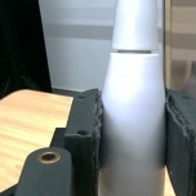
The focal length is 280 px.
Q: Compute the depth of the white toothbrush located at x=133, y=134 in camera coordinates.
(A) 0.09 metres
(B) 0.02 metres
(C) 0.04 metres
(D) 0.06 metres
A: (A)
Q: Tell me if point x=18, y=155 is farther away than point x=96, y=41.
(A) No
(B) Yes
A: (A)
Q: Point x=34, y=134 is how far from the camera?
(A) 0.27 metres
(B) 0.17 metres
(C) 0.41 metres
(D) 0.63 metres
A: (C)
